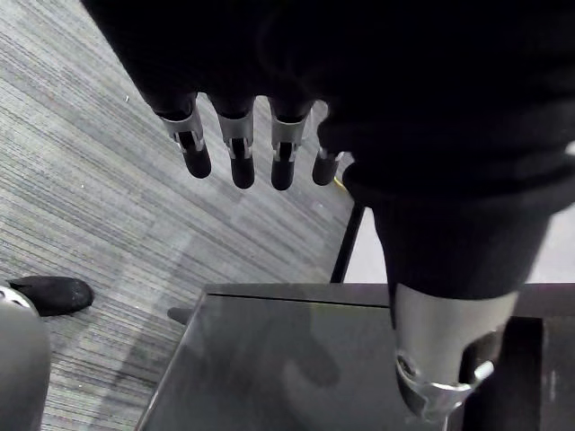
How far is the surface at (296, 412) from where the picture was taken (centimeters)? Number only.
16.6
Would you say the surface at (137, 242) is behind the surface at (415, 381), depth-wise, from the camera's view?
Yes
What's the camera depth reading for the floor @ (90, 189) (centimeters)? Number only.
54.6
